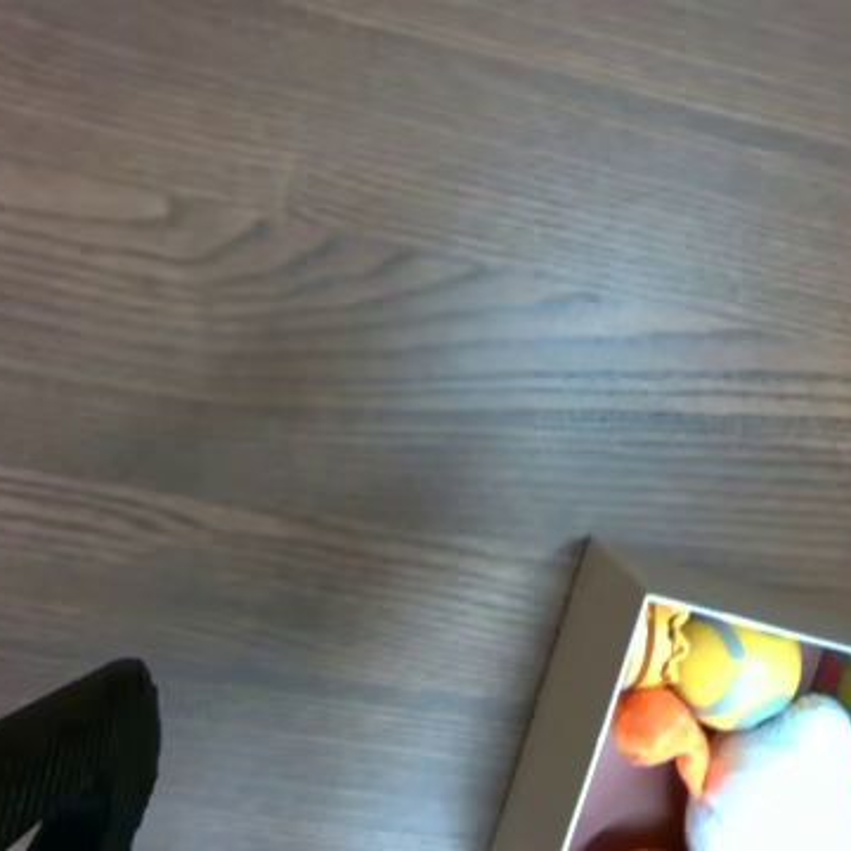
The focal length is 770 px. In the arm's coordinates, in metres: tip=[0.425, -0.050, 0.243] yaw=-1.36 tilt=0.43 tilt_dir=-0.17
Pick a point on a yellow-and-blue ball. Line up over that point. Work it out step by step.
Yellow-and-blue ball: pixel (741, 665)
Spot straight below the gripper: (441, 469)
Error right in the image ≈ 0.117 m
Error up in the image ≈ -0.074 m
Image right, in the arm's axes = (cos(yaw), sin(yaw)) = (cos(-1.36), sin(-1.36)) = (0.209, -0.978)
Image up, in the arm's axes = (-sin(yaw), cos(yaw)) = (0.978, 0.209)
Move = error right × image right + error up × image up = 0.117 × (0.209, -0.978) + (-0.074) × (0.978, 0.209) = (-0.048, -0.130) m
Goal = tip + move = (0.425, -0.050) + (-0.048, -0.130) = (0.377, -0.180) m
Length of the move = √((-0.048)² + (-0.130)²) = 0.139 m
Lined up before the move (within 0.02 m)? 0.139 ≥ 0.02, so no
